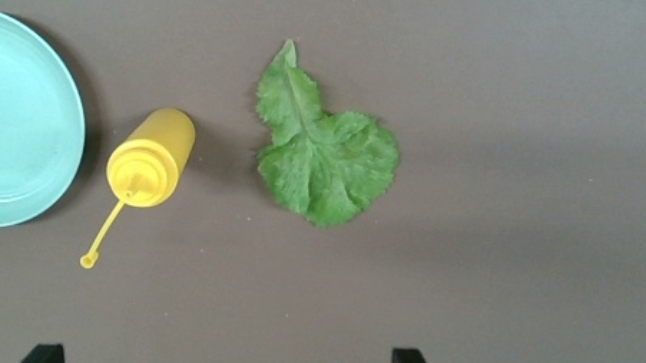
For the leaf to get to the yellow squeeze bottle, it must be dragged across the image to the left.
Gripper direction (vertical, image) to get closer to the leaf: up.
